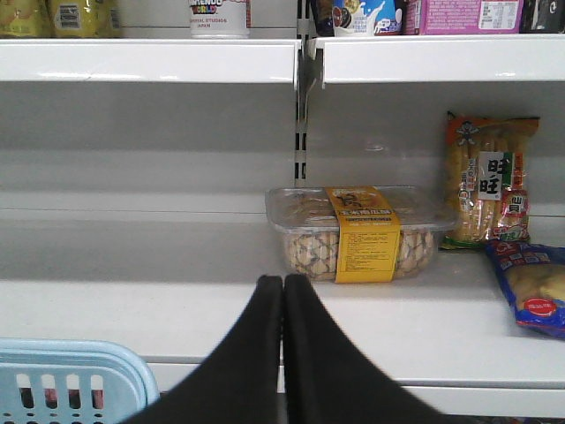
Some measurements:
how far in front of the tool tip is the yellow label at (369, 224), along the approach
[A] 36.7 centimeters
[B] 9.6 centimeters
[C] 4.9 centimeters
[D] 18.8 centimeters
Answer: [A]
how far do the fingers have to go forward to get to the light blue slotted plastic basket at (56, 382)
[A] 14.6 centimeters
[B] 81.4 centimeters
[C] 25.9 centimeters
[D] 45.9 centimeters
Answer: [A]
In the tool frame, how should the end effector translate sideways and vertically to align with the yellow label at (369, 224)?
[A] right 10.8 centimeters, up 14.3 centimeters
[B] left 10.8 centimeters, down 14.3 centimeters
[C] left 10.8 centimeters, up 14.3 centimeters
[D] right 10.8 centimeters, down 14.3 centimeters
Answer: [D]
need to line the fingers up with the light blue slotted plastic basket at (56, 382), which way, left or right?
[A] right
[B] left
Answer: [B]
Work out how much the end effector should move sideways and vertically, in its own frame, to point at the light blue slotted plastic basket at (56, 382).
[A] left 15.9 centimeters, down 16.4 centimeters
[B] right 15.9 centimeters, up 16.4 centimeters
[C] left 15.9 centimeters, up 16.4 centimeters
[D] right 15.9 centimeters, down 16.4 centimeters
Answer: [A]
